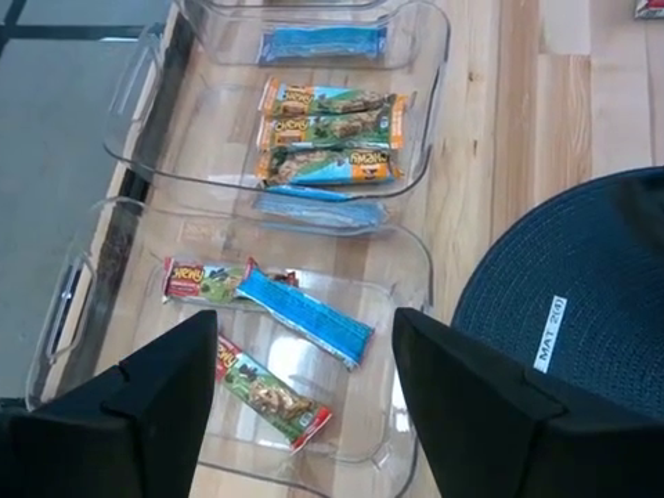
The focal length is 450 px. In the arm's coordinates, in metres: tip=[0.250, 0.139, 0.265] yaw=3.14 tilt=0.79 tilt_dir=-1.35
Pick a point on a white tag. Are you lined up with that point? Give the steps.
White tag: at (558, 306)
Going straight down, the gripper lands at: (355, 412)
Error right in the picture: about 0.162 m
Error up in the picture: about 0.075 m
Picture right, in the arm's axes = (cos(yaw), sin(yaw)) = (cos(3.14), sin(3.14)) = (-1.000, 0.002)
Picture up, in the arm's axes = (-sin(yaw), cos(yaw)) = (-0.002, -1.000)
Move = error right * picture right + error up * picture up = 0.162 * (-1.000, 0.002) + 0.075 * (-0.002, -1.000) = (-0.162, -0.075) m
New position = tip + move = (0.250, 0.139) + (-0.162, -0.075) = (0.088, 0.064) m
Length of the move = sqrt((-0.162)^2 + (-0.075)^2) = 0.179 m
Lined up (within 0.02 m)? 0.179 >= 0.02, so no
